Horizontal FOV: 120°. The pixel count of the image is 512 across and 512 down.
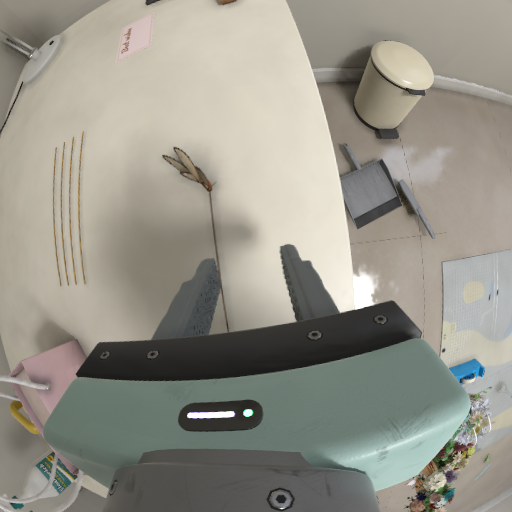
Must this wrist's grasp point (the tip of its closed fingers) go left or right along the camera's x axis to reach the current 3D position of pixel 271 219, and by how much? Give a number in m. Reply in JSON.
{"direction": "right", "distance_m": 0.021}

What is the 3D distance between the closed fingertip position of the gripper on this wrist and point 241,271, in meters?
0.080

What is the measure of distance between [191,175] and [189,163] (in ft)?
0.066

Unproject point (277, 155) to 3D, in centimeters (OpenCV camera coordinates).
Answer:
(2.4, -11.2, 25.6)

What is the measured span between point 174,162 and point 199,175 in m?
0.038

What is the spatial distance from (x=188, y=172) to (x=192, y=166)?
1.7 cm

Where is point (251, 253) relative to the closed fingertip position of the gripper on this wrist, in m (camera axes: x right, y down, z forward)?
(0.000, -0.010, 0.077)

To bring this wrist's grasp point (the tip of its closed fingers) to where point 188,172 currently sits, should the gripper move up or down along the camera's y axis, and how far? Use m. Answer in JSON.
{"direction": "up", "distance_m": 0.101}

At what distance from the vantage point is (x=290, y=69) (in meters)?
0.250

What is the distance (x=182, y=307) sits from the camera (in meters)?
0.117

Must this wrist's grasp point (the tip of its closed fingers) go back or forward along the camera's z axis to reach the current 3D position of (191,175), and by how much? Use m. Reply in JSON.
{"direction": "forward", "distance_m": 0.074}

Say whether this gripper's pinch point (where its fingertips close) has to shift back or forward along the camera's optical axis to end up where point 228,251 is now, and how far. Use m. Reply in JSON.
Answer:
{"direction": "forward", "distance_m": 0.081}

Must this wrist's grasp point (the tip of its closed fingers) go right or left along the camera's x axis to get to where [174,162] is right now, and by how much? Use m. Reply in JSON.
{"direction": "left", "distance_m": 0.089}

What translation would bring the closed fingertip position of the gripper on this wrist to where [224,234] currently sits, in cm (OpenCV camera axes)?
(-3.0, -3.1, 8.1)

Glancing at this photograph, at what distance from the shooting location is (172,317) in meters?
0.109

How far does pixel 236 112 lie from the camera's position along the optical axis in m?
0.262

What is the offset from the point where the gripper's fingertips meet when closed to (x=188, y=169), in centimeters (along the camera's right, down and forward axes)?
(-7.0, -10.3, 6.6)

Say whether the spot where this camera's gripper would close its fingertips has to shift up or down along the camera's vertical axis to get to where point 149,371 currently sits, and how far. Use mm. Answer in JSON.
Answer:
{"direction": "down", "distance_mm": 26}

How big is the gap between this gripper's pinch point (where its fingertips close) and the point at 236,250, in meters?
0.082

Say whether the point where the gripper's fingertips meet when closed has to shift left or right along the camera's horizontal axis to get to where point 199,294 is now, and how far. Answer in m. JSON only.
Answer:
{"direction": "left", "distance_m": 0.026}
